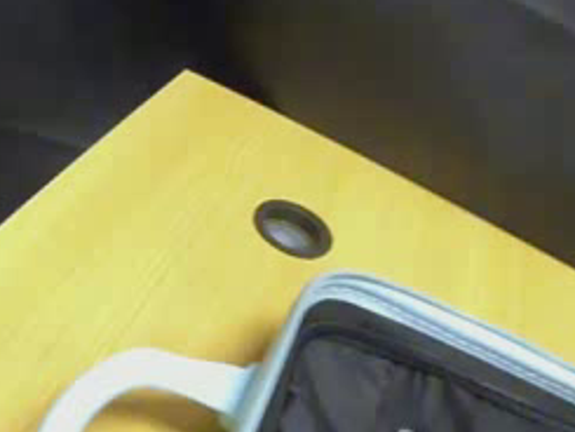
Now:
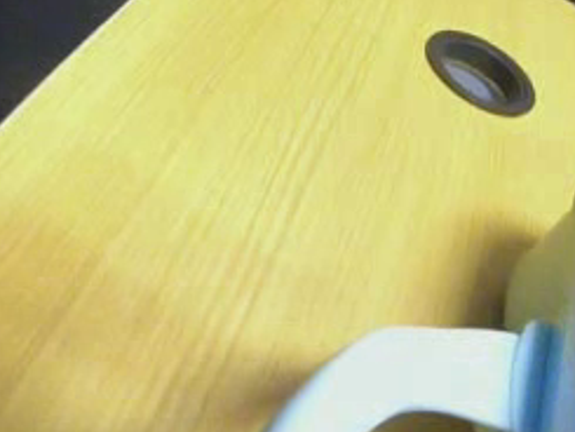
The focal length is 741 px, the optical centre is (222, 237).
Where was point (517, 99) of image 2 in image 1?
[319, 246]
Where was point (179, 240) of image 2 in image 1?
[68, 318]
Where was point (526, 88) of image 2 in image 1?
[328, 237]
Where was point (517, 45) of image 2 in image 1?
[329, 206]
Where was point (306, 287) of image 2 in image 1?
[141, 348]
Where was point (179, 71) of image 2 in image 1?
[79, 223]
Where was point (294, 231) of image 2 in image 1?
[138, 317]
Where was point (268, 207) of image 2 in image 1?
[124, 303]
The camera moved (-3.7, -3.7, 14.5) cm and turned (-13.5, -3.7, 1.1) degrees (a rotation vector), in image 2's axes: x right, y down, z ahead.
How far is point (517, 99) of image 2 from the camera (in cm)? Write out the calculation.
Same point in image 1: (319, 246)
Lens distortion: too large to triangulate
Estimated depth ≈ 28.2 cm
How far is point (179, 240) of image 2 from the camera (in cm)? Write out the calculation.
Same point in image 1: (68, 318)
Lens distortion: too large to triangulate
Estimated depth ≈ 19.4 cm
